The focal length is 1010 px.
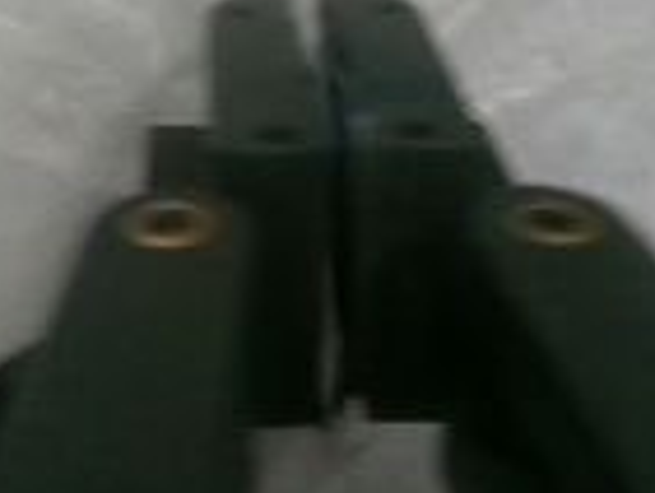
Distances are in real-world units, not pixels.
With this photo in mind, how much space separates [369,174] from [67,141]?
0.040m

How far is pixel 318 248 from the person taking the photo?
0.082 metres

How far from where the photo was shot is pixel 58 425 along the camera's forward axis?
5.7cm

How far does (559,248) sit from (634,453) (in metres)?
0.018

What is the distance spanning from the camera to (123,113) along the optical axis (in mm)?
106

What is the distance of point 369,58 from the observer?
0.089 m

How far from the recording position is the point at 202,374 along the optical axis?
2.40 inches

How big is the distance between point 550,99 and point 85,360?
0.068 metres

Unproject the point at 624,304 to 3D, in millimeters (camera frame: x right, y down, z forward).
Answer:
(19, 3, 66)

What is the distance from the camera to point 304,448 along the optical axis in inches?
3.68

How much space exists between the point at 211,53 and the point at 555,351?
44 millimetres

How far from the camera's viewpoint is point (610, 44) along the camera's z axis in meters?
0.116

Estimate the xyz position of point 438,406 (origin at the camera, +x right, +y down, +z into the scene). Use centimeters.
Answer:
(0.9, 1.3, 8.4)

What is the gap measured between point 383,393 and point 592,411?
0.027 meters

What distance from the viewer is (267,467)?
0.309ft

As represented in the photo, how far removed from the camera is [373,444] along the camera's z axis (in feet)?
0.307

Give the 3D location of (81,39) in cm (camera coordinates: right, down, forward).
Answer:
(-2.7, -2.3, 10.8)
